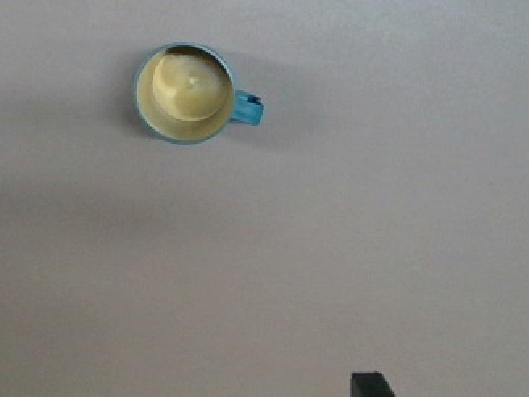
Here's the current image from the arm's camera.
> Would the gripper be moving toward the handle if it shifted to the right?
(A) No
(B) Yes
B
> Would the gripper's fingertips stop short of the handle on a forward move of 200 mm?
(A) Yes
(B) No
A
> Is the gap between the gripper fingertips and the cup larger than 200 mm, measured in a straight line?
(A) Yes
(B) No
A
